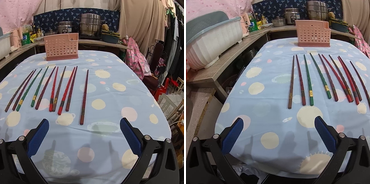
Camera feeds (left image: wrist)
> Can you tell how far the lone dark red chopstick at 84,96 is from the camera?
23.5 cm
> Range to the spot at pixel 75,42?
40.6 cm
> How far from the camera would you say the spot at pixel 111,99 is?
23.6 cm
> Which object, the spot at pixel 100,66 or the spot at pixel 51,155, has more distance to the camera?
The spot at pixel 100,66
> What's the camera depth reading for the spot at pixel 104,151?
13.2 cm
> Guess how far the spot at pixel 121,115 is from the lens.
19.8 cm
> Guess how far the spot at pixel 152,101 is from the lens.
24.8 cm
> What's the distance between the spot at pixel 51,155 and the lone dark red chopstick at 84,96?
16.5 cm
